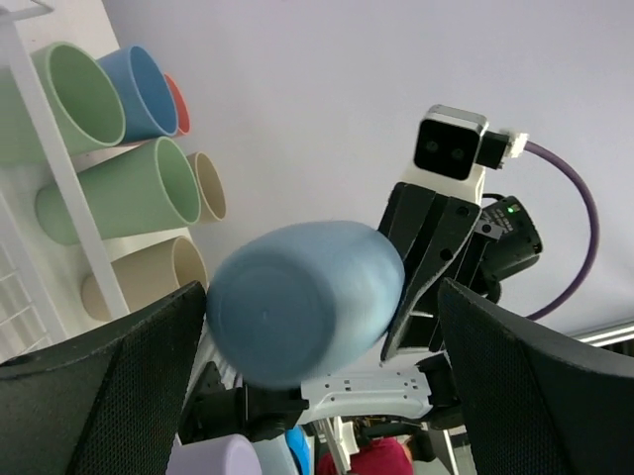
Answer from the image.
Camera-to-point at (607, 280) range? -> 81.1 cm
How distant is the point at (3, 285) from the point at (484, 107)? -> 74.7 cm
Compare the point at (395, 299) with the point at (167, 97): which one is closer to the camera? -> The point at (395, 299)
